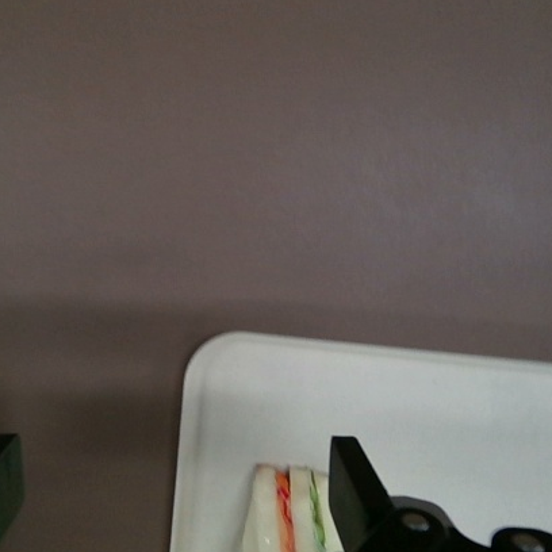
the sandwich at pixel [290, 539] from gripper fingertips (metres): 0.170
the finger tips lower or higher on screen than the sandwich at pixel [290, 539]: higher
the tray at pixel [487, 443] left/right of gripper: right
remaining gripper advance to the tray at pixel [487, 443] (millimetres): 135
